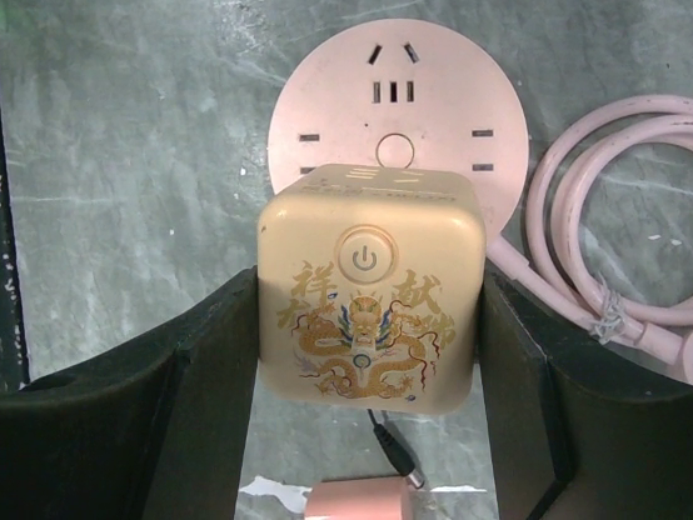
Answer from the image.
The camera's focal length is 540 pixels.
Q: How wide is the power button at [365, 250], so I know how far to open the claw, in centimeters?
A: Around 1.3cm across.
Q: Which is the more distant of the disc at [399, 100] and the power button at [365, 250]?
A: I think the disc.
